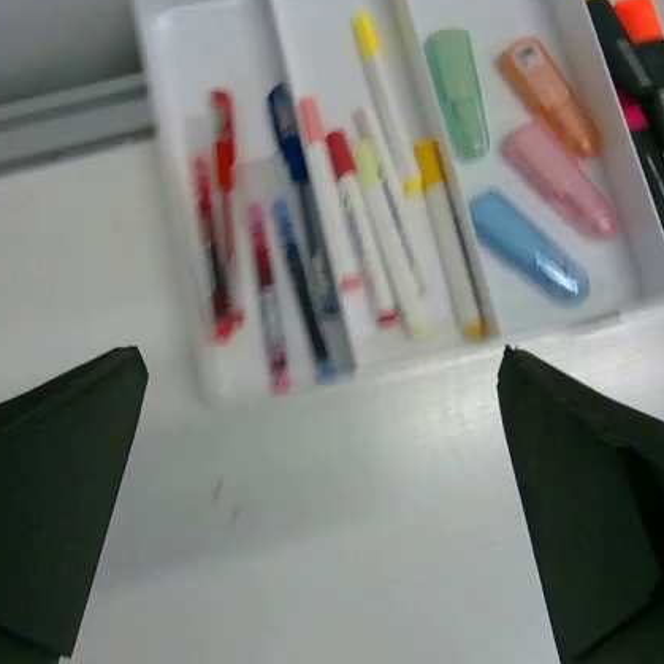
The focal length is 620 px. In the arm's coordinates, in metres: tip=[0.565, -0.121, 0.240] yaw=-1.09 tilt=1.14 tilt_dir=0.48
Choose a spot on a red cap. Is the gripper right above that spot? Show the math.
Red cap: at (639, 13)
Spot straight below the gripper: (328, 415)
Offset right in the picture ≈ 0.198 m
Offset up in the picture ≈ 0.245 m
Picture right, in the arm's axes = (cos(yaw), sin(yaw)) = (cos(-1.09), sin(-1.09)) = (0.462, -0.887)
Picture up, in the arm's axes = (-sin(yaw), cos(yaw)) = (0.887, 0.462)
Move = offset right × picture right + offset up × picture up = 0.198 × (0.462, -0.887) + 0.245 × (0.887, 0.462) = (0.309, -0.062) m
Target = tip + move = (0.565, -0.121) + (0.309, -0.062) = (0.874, -0.183) m
Length of the move = √(0.309² + (-0.062)²) = 0.315 m
Lined up (within 0.02 m)? 0.315 ≥ 0.02, so no
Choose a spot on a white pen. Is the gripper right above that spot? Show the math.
White pen: at (354, 205)
Spot straight below the gripper: (328, 415)
Offset right in the picture ≈ 0.016 m
Offset up in the picture ≈ 0.124 m
Picture right, in the arm's axes = (cos(yaw), sin(yaw)) = (cos(-1.09), sin(-1.09)) = (0.462, -0.887)
Picture up, in the arm's axes = (-sin(yaw), cos(yaw)) = (0.887, 0.462)
Move = offset right × picture right + offset up × picture up = 0.016 × (0.462, -0.887) + 0.124 × (0.887, 0.462) = (0.117, 0.043) m
Target = tip + move = (0.565, -0.121) + (0.117, 0.043) = (0.682, -0.078) m
Length of the move = √(0.117² + 0.043²) = 0.125 m
Lined up (within 0.02 m)? 0.125 ≥ 0.02, so no
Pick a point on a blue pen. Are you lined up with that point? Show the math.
Blue pen: at (279, 102)
Spot straight below the gripper: (328, 415)
Offset right in the picture ≈ -0.029 m
Offset up in the picture ≈ 0.188 m
Picture right, in the arm's axes = (cos(yaw), sin(yaw)) = (cos(-1.09), sin(-1.09)) = (0.462, -0.887)
Picture up, in the arm's axes = (-sin(yaw), cos(yaw)) = (0.887, 0.462)
Move = offset right × picture right + offset up × picture up = -0.029 × (0.462, -0.887) + 0.188 × (0.887, 0.462) = (0.153, 0.113) m
Target = tip + move = (0.565, -0.121) + (0.153, 0.113) = (0.718, -0.008) m
Length of the move = √(0.153² + 0.113²) = 0.190 m
Lined up (within 0.02 m)? 0.190 ≥ 0.02, so no
